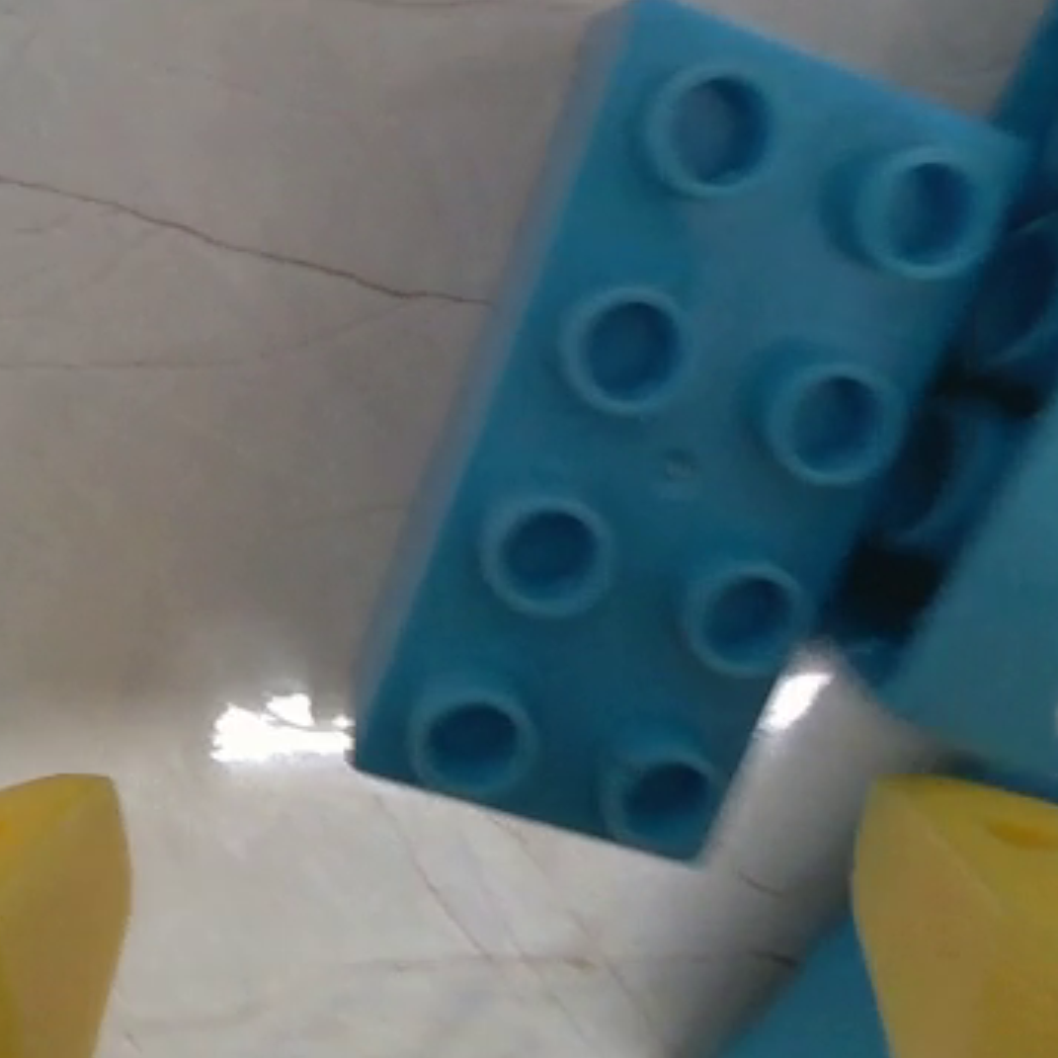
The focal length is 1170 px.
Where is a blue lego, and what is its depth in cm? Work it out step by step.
Pixel: (757, 238)
Edge pixels: (527, 817), (822, 63)
Size in pixels = √((822 − 527)² + (817 − 63)²) = 810 px
Actual size ≈ 6.1 cm
Depth = focal length × actual size ÷ size in pixels = 1170 × 6.1 ÷ 810 = 8.8 cm
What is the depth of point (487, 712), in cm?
9.0
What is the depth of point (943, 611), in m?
0.080
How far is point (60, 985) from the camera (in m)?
0.080
